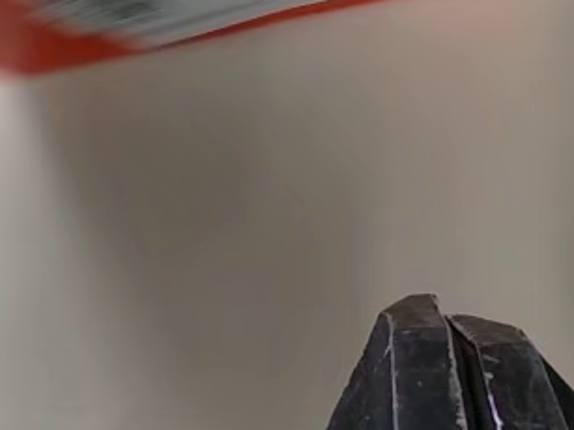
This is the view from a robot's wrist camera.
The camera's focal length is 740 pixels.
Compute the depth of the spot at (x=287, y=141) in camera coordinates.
0.174 meters.
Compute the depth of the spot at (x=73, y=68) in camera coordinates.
0.212 meters.
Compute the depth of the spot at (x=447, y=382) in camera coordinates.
0.068 meters.
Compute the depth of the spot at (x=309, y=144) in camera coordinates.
0.170 meters.
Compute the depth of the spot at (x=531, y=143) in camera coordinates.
0.138 meters.
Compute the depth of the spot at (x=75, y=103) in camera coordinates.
0.210 meters.
